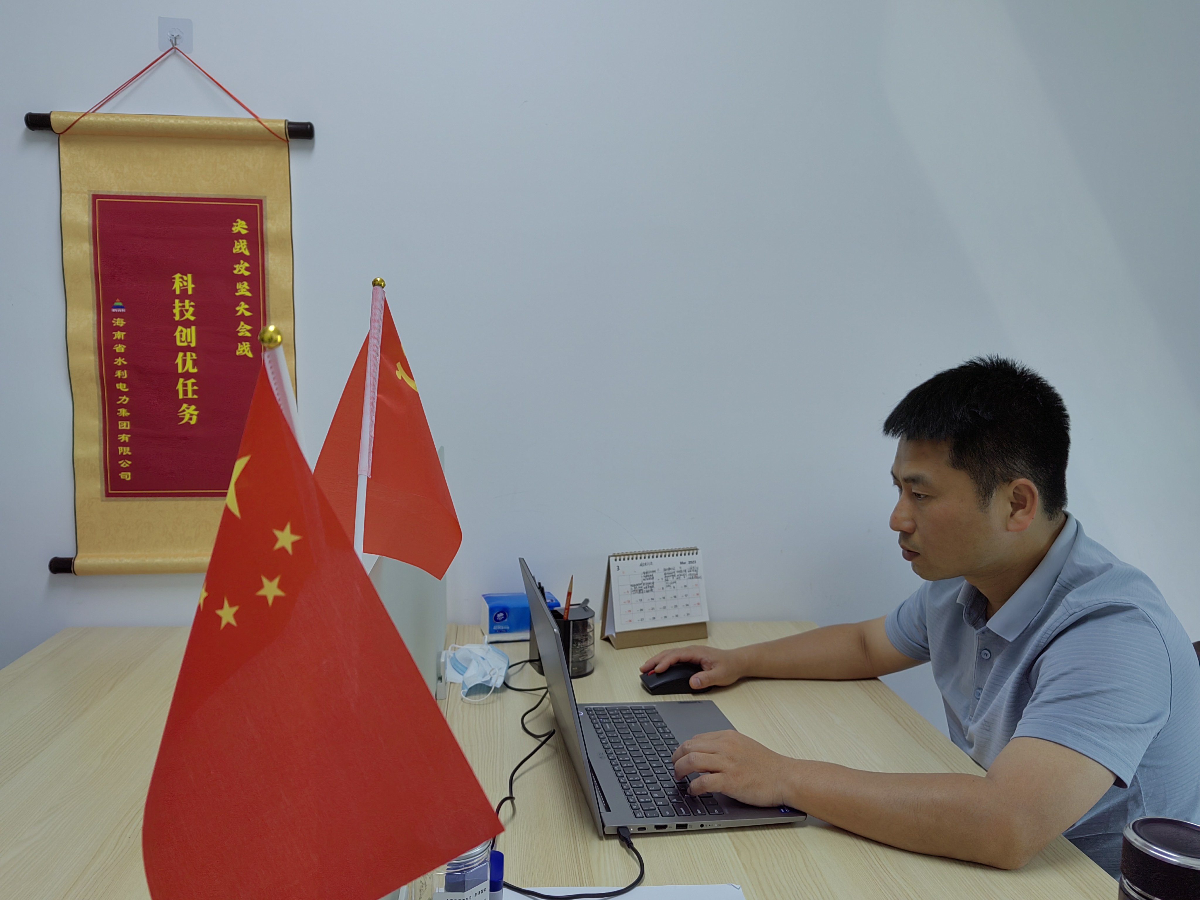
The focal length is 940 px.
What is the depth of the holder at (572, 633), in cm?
160.8
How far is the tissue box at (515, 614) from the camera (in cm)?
178.8
